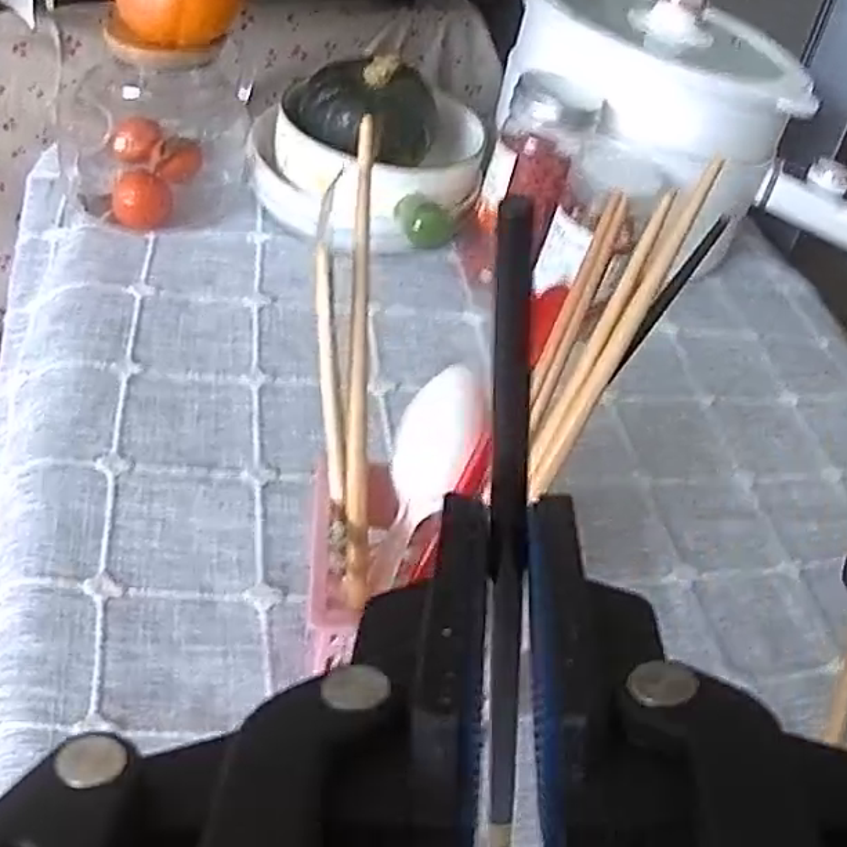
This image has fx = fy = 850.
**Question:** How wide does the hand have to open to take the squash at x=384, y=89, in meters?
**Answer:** 0.098 m.

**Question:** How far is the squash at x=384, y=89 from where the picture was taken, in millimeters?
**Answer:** 562 mm.

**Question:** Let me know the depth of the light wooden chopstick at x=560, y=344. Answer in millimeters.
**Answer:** 299 mm.

